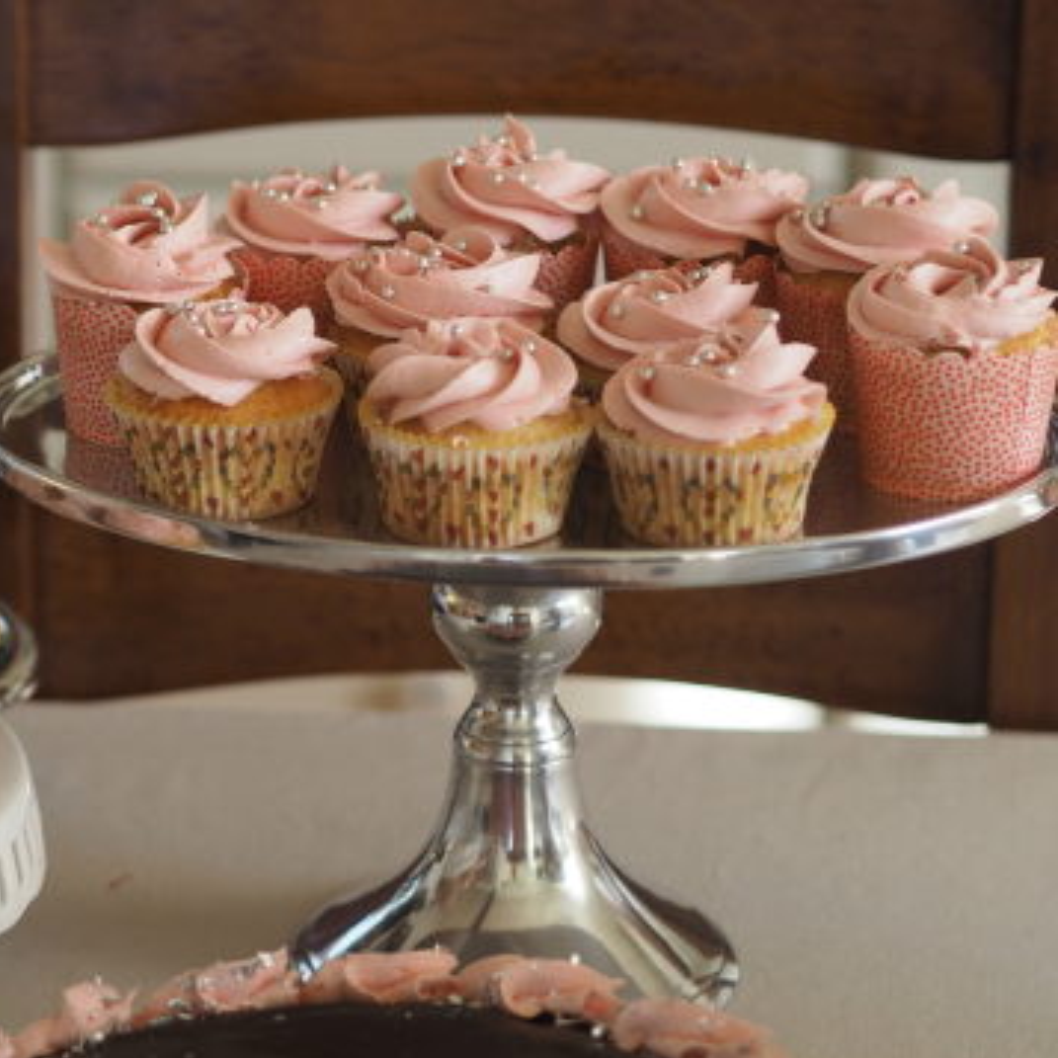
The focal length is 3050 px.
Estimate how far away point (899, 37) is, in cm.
111.1
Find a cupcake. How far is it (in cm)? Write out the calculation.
Position in the image: (125, 285)
Edges: (66, 422), (194, 197)
Size in the image = √((194 - 66)² + (422 - 197)²) = 259 px
Actual size ≈ 8.1 cm
Distance from the camera = focal length × actual size / size in the image = 3050 × 8.1 / 259 = 95.4 cm
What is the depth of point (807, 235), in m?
0.951
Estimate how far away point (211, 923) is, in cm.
99.5
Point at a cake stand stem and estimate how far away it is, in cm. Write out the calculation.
Position in the image: (526, 828)
Edges: (466, 591), (555, 952)
Size in the image = √((555 - 466)² + (952 - 591)²) = 372 px
Actual size ≈ 11.7 cm
Distance from the camera = focal length × actual size / size in the image = 3050 × 11.7 / 372 = 95.9 cm
